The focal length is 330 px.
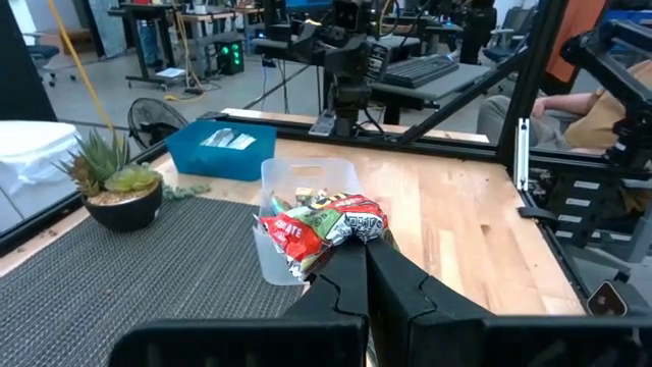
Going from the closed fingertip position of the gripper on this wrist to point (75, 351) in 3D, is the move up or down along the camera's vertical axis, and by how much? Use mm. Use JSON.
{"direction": "down", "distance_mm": 139}

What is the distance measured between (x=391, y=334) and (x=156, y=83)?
16.170 feet

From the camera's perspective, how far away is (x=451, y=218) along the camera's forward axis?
53.8cm

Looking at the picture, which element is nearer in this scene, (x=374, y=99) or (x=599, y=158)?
(x=599, y=158)

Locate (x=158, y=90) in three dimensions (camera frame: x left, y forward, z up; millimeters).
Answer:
(2144, 4124, 1216)

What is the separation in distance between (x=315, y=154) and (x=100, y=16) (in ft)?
18.58

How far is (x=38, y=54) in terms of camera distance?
173.97 inches

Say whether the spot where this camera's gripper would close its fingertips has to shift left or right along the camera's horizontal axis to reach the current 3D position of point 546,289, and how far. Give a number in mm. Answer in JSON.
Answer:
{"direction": "right", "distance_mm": 263}

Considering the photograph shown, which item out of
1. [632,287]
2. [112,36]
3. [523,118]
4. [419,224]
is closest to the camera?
[632,287]

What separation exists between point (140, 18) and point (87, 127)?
1.66 m

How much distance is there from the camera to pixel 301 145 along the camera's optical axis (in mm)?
769

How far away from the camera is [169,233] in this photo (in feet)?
1.55

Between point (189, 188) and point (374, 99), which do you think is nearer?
point (189, 188)

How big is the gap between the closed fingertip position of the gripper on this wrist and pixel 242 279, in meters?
0.33

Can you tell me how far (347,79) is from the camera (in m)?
0.71

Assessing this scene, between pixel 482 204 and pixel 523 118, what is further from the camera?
pixel 523 118

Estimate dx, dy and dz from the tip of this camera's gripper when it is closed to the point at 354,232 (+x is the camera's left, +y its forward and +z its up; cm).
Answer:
(0.3, -1.1, 0.5)

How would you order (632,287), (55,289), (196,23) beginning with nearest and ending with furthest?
1. (632,287)
2. (55,289)
3. (196,23)

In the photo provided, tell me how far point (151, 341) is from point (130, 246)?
1.591 feet

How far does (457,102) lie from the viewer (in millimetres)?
679

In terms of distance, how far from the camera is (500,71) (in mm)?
641

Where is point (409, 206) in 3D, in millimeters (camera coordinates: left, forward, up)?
(-137, 563, -33)

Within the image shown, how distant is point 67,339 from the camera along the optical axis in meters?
0.32

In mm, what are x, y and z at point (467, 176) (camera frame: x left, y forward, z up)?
(-279, 665, 20)

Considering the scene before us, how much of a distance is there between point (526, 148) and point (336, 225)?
0.68 meters

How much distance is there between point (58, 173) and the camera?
1.37 metres

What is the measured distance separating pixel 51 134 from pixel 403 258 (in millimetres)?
1789
